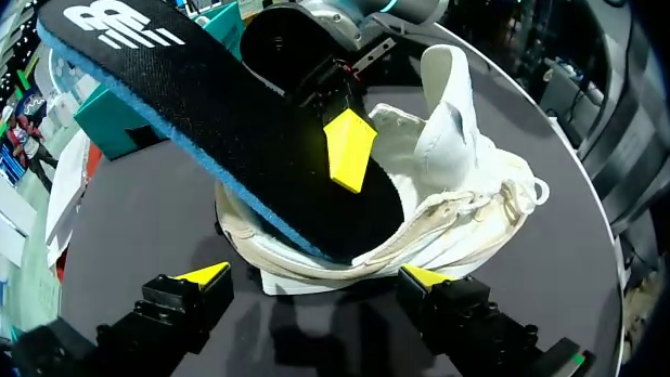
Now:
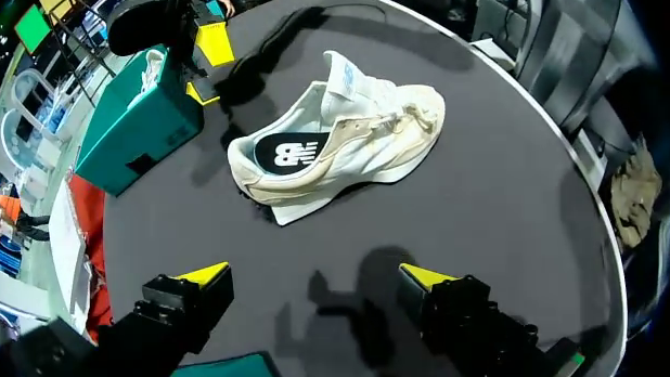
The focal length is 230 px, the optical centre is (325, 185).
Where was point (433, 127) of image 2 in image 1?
[520, 218]
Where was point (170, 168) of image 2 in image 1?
[169, 154]
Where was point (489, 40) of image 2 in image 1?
[554, 119]
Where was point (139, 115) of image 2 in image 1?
hidden
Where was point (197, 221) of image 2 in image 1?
[171, 234]
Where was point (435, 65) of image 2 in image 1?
[517, 133]
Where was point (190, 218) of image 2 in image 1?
[165, 225]
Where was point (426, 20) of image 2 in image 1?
[509, 78]
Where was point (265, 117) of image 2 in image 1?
hidden
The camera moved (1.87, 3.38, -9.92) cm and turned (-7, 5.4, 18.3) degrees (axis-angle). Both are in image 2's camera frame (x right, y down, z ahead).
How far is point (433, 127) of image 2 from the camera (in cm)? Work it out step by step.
Match in image 1: (520, 218)
Lens distortion: too large to triangulate
Depth by eye ≈ 25.9 cm
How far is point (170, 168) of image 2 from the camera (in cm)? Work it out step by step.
Match in image 1: (169, 154)
Lens distortion: too large to triangulate
Depth by eye ≈ 37.3 cm
